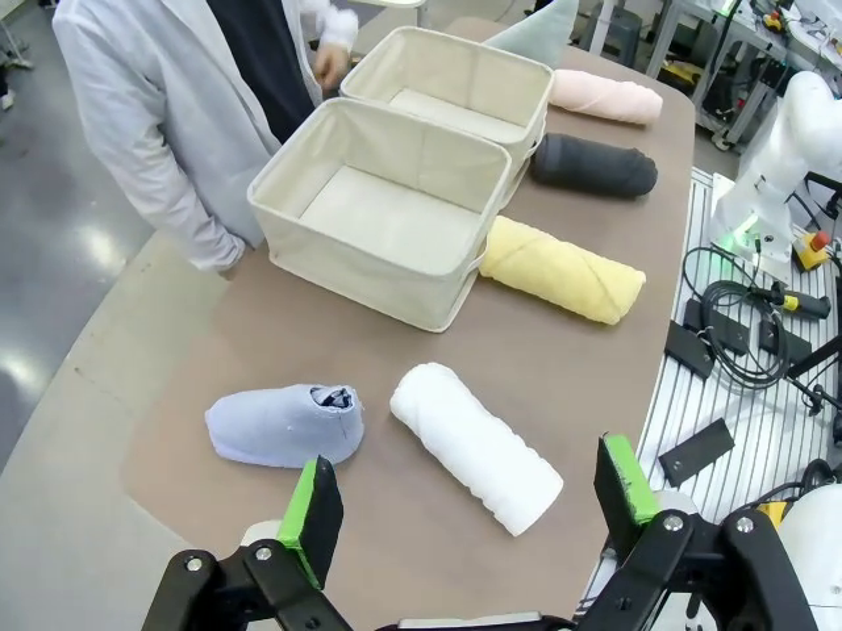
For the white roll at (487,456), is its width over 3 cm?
yes
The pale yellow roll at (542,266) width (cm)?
I'd put it at 7.8 cm.
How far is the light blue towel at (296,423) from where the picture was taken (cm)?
Its depth is about 42.3 cm.
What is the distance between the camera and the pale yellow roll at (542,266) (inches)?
About 23.2 in.
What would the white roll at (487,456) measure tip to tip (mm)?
That's around 209 mm.
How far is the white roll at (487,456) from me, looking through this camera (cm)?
It's 47.4 cm away.
